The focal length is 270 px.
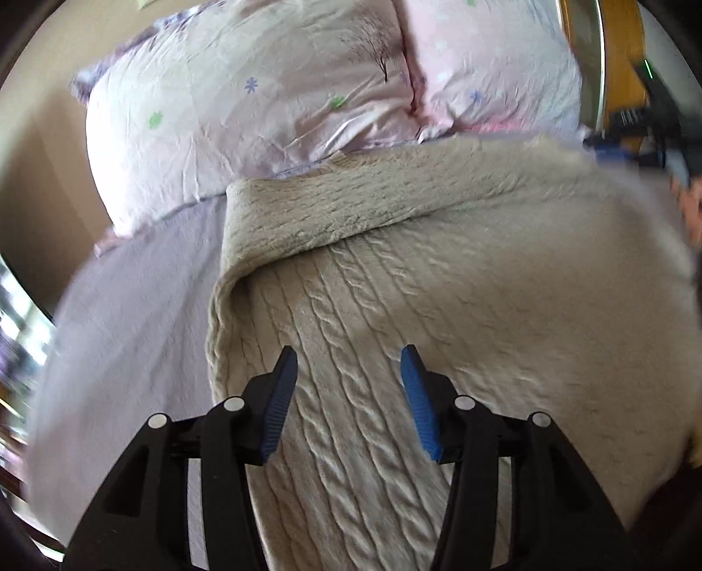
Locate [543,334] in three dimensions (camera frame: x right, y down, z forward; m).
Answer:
(0.107, 0.026, 0.119)

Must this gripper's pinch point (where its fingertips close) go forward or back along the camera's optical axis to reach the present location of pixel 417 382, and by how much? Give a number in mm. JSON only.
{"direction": "back", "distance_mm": 41}

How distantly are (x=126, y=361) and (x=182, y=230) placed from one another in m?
0.183

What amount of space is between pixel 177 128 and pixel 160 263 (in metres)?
0.171

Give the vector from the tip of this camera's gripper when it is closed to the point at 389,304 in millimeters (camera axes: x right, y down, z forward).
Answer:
(23, -25, 22)

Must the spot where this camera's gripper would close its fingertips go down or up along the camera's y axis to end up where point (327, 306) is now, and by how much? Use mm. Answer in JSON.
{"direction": "up", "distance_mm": 24}

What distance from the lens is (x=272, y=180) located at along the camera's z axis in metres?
0.254

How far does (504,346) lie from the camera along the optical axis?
120mm

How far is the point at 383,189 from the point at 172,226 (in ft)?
0.898

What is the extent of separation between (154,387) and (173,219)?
26.1 cm

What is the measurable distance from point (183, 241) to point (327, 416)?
0.852ft

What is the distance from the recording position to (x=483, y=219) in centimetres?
19.4

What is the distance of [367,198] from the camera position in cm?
23.3

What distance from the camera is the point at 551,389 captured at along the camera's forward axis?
3.84 inches

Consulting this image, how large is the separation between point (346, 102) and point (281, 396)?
1.153 ft

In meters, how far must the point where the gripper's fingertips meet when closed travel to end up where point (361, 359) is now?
0.007

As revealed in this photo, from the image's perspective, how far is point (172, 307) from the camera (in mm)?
187

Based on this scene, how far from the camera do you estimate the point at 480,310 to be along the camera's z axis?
139 mm

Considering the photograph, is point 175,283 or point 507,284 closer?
point 507,284

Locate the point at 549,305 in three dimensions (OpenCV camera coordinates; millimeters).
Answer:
(121, 11, 130)

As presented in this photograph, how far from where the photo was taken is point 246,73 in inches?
9.14

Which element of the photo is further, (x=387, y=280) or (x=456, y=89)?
(x=456, y=89)

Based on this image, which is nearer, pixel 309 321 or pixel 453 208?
pixel 309 321

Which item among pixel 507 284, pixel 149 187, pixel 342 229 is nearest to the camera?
pixel 507 284

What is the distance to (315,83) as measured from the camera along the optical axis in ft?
0.884

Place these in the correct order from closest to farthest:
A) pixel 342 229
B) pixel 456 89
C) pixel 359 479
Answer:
pixel 359 479
pixel 342 229
pixel 456 89

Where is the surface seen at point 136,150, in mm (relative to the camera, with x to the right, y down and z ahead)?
(-282, -181, 238)
